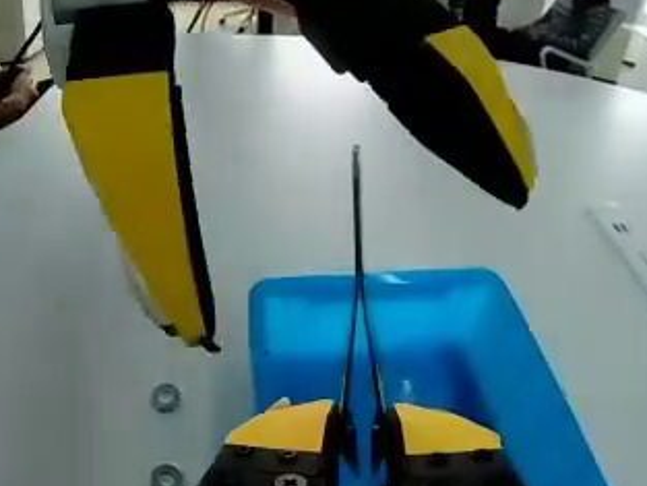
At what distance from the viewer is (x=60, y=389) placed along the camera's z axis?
0.186 meters

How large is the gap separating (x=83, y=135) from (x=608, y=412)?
0.885 feet

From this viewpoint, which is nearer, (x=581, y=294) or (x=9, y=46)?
(x=581, y=294)

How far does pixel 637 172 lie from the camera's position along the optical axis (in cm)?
43.1

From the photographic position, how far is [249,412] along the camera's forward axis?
0.195 m

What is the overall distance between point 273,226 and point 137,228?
0.734 ft

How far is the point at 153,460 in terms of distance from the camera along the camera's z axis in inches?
6.68

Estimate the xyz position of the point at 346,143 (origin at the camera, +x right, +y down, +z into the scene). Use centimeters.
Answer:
(2.0, -9.1, 39.6)

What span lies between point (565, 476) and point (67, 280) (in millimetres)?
283

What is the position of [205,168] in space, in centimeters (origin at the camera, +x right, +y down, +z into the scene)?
(-9.6, -5.9, 34.3)

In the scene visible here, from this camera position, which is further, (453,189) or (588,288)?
(453,189)

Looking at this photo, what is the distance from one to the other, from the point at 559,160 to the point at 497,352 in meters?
0.320

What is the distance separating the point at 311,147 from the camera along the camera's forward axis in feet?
1.261

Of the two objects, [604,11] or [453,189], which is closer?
[453,189]

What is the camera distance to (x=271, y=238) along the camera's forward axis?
0.289 meters

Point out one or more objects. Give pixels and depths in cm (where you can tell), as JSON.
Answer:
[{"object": "tweezers", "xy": [358, 282]}, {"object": "container", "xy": [424, 342], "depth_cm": 22.5}]

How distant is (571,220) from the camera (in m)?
0.339

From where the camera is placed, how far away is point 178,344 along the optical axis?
0.720 feet
